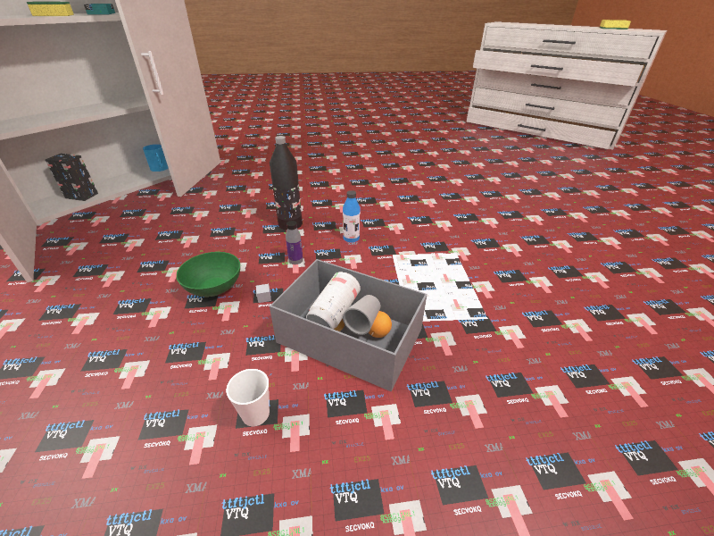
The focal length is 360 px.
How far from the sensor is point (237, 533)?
56.6cm

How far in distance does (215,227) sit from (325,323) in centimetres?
72.4

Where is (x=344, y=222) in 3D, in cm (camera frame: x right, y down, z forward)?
(-4.3, -14.9, 119.5)

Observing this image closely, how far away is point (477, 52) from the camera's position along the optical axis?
2050mm

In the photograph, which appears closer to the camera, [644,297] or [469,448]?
[469,448]

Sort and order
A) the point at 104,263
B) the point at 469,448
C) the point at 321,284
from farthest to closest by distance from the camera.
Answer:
1. the point at 104,263
2. the point at 321,284
3. the point at 469,448

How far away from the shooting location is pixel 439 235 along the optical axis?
4.153 feet

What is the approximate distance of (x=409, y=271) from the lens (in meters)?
1.102

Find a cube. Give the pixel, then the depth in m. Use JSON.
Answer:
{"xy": [263, 293], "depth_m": 0.968}

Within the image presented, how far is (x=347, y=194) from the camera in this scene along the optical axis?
1.137 m

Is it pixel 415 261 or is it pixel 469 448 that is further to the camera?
pixel 415 261

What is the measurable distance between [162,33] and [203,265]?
0.890 m

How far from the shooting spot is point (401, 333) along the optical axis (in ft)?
2.940

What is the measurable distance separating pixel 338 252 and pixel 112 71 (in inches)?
47.57

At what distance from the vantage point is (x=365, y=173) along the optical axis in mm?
1688

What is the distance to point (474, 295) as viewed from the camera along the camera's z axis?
3.335 feet

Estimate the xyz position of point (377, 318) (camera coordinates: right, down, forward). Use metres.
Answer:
(0.049, 0.119, 0.850)

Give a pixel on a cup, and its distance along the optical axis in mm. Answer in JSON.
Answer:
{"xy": [360, 319], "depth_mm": 845}

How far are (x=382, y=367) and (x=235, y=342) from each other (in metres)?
0.372
